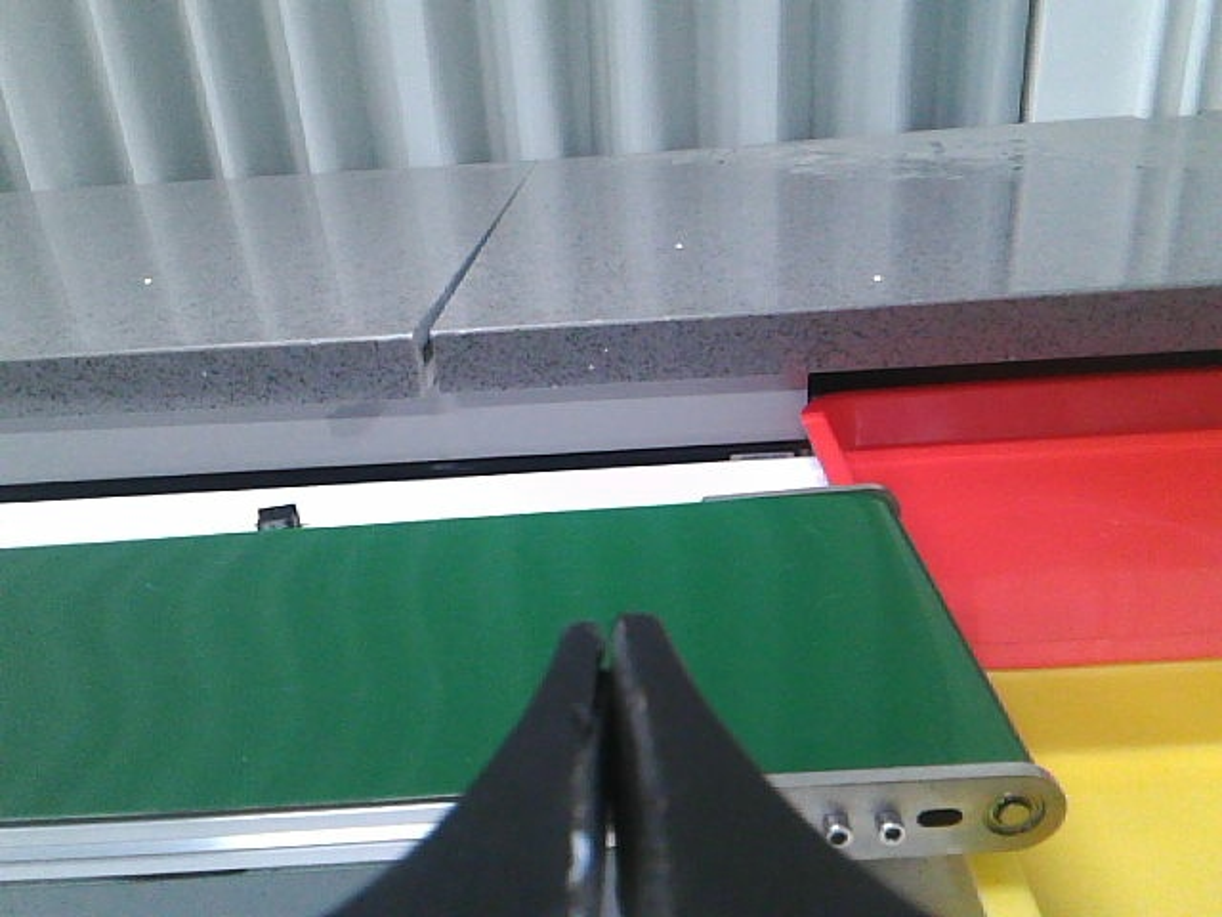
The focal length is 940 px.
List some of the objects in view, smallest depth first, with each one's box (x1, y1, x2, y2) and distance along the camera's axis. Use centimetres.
- yellow drawer: [972, 661, 1222, 917]; 33.5 cm
- red drawer: [804, 369, 1222, 669]; 47.5 cm

